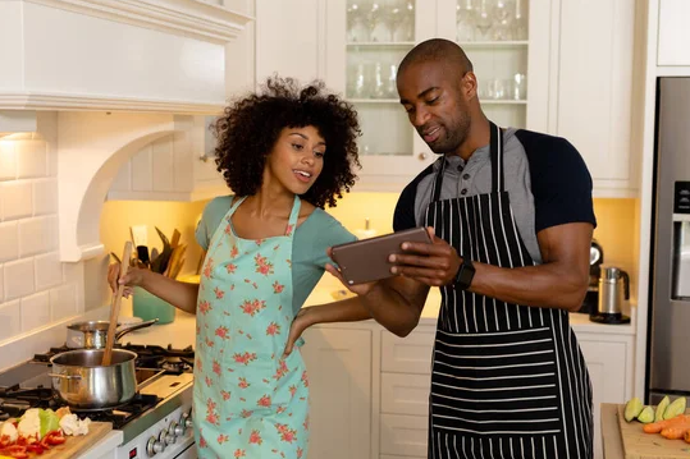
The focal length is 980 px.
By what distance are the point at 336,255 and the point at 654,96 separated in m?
1.78

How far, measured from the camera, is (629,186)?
349cm

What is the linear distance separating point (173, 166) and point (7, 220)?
2.30ft

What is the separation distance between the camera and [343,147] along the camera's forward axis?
2445 mm

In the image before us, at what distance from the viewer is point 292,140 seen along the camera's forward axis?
2.33 m

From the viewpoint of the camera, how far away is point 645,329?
11.0 feet

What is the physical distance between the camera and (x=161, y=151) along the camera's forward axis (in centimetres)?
319

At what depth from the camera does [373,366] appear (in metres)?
3.58

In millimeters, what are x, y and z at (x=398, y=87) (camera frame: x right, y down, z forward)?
(117, -310, 2137)

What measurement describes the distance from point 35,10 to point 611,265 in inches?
105

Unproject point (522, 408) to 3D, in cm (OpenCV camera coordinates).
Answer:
(38, 38, 208)

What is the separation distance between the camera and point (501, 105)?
361cm

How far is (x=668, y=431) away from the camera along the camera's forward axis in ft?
6.28

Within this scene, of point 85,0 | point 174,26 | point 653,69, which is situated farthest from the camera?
point 653,69

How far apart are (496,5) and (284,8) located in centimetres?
79

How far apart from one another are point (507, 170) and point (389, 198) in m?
1.97

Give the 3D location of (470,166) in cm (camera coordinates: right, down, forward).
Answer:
(28, -14, 217)

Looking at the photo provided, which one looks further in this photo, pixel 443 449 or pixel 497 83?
pixel 497 83

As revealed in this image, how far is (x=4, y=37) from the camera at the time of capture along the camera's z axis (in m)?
1.84

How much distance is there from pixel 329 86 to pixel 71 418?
204 cm

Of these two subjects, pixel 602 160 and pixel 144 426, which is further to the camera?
pixel 602 160

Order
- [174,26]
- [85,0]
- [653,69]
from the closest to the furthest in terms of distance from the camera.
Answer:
[85,0]
[174,26]
[653,69]

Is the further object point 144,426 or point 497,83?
point 497,83
